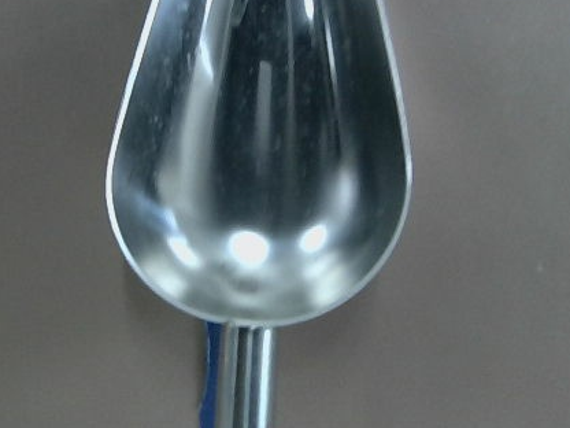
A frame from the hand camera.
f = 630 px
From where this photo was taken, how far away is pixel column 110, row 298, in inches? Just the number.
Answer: 9.9
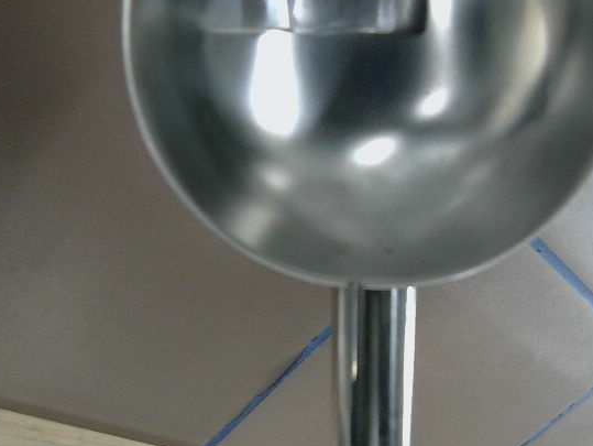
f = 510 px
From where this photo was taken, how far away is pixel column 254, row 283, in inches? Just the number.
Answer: 14.6
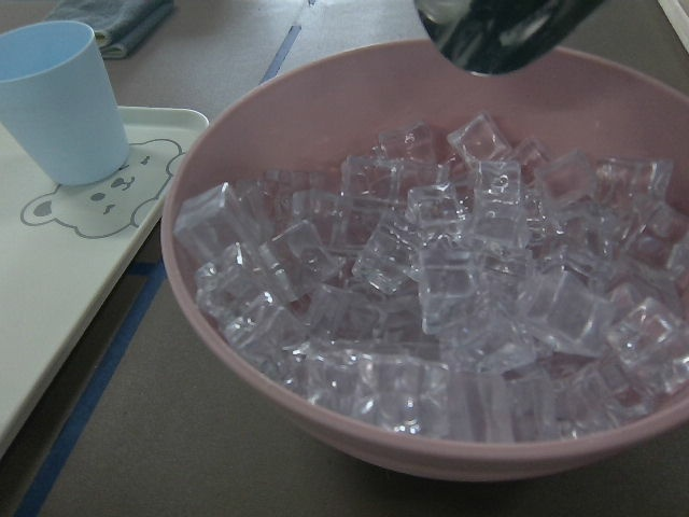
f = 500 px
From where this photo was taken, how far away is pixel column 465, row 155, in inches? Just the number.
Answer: 9.4
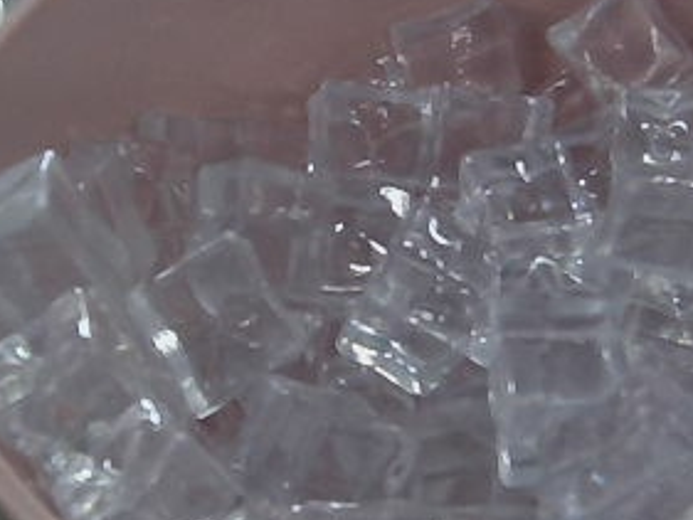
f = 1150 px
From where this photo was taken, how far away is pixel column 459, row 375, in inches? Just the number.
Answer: 7.8
